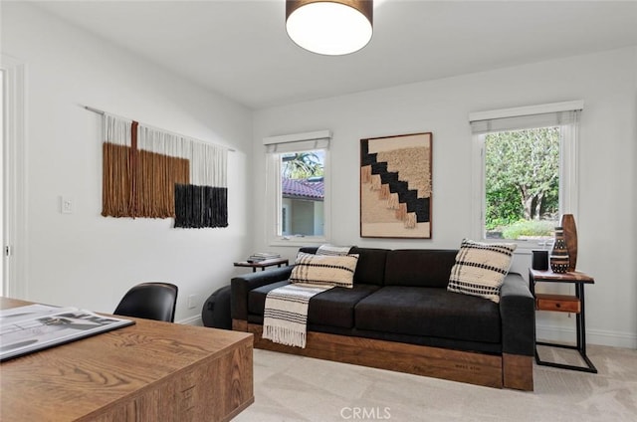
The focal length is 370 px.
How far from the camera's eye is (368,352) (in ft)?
8.93

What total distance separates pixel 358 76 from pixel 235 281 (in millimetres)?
2299

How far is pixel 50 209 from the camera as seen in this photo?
2588mm

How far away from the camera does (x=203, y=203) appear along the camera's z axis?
3930mm

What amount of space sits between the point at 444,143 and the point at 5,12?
11.8 feet

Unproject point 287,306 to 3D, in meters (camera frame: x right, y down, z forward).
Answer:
(-0.25, 0.76, 2.95)

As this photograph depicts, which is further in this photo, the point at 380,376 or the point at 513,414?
the point at 380,376

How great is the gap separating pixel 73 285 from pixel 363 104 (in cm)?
322

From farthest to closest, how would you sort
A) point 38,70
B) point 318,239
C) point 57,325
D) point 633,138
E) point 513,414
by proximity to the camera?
point 318,239 → point 633,138 → point 38,70 → point 513,414 → point 57,325

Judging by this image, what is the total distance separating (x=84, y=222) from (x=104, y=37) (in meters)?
1.48

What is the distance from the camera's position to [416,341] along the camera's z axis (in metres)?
2.58

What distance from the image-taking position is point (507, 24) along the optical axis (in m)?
2.74

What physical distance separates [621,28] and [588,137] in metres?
0.87

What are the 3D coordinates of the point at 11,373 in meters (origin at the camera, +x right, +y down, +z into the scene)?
(-0.64, 0.34, 0.78)

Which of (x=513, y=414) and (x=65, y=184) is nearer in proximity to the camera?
(x=513, y=414)

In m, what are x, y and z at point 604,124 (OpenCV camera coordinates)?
(2.47, -0.74, 3.20)

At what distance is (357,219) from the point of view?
4160mm

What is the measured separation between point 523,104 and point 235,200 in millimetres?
3191

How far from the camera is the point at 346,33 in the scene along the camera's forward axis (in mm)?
2115

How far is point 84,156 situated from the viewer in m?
2.81

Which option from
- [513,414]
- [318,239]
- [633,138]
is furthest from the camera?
[318,239]

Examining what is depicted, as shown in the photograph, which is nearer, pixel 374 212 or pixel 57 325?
pixel 57 325

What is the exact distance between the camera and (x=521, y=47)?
3096 mm
